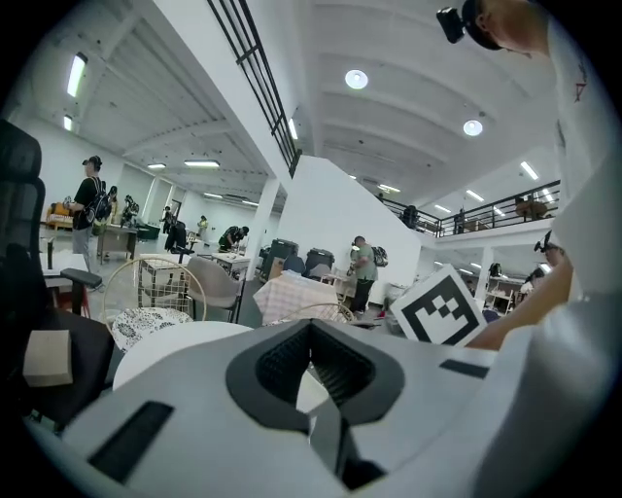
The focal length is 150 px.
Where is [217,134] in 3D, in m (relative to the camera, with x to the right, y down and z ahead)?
(-1.743, -2.134, 2.070)

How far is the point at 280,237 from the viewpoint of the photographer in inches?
153.73

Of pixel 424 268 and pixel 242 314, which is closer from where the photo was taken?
pixel 242 314

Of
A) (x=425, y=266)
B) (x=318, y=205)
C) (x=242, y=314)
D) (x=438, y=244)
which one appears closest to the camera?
(x=242, y=314)

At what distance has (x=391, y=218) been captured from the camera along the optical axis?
3663 mm

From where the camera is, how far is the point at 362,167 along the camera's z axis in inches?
268.80

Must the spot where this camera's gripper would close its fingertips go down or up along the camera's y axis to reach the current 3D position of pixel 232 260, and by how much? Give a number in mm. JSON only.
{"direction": "down", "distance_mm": 161}

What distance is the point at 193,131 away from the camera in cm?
175.5

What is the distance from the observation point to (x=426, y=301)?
0.313 feet

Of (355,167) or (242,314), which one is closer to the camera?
(242,314)

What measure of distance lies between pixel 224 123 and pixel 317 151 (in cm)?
497.2

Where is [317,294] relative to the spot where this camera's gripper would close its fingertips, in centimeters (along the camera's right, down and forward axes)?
(5.4, 35.4, 115.5)

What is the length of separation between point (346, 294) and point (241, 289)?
2.901m

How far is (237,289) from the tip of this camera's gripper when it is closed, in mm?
1135

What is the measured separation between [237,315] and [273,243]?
200.4 centimetres

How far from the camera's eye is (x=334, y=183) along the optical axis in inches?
150.57

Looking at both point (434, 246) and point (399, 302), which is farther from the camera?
point (434, 246)

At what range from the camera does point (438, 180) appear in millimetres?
5404

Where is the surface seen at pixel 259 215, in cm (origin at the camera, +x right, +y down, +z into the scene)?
(-112.7, -72.5, 309.5)

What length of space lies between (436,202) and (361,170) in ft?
15.313

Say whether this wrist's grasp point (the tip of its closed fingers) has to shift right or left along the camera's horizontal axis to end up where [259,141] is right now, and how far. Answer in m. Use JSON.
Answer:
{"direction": "left", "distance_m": 0.825}

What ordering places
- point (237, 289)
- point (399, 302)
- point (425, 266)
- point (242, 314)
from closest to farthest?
point (399, 302), point (237, 289), point (242, 314), point (425, 266)

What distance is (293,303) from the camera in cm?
122.1

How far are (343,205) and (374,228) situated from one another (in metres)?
1.023

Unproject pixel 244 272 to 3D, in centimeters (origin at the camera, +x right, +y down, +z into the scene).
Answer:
(-143.7, 53.7, 302.9)

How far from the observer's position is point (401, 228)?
3634 millimetres

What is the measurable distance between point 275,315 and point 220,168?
4.375m
